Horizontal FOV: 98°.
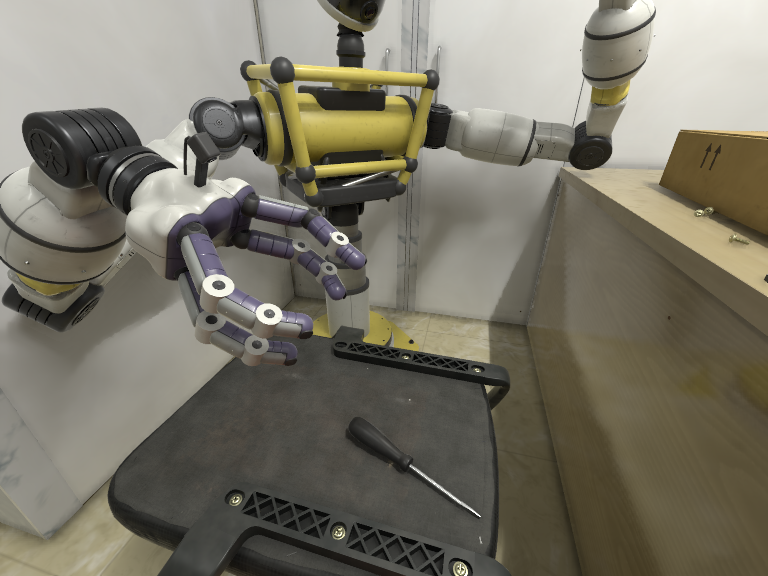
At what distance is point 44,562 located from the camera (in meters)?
0.801

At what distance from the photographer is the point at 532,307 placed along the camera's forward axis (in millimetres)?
1615

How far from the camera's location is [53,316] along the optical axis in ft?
2.159

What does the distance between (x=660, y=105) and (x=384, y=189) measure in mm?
1047

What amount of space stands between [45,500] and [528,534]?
3.972 ft

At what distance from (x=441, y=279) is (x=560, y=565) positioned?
115.1cm

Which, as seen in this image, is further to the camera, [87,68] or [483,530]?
[87,68]

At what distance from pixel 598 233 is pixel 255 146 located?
96.5cm

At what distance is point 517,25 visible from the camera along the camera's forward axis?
3.892ft

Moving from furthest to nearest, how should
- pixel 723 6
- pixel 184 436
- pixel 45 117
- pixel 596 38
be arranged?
pixel 723 6 → pixel 596 38 → pixel 184 436 → pixel 45 117

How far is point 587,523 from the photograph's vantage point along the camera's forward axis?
78.3 centimetres

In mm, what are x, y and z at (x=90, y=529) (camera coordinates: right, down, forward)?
(-760, 626, 865)

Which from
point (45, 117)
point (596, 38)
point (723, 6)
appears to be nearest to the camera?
point (45, 117)

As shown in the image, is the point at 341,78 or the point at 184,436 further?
the point at 341,78

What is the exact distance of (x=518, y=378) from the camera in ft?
4.467

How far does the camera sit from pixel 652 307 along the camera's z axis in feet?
2.044

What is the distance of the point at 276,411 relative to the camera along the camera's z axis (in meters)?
0.562

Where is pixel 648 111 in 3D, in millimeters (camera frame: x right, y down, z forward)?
(953, -636, 1203)

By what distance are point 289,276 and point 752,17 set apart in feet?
6.670

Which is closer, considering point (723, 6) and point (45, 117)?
point (45, 117)

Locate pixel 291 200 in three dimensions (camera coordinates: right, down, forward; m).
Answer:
(-0.473, -0.447, 1.707)

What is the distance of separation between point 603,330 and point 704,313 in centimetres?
33.9

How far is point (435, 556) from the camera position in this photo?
361 mm
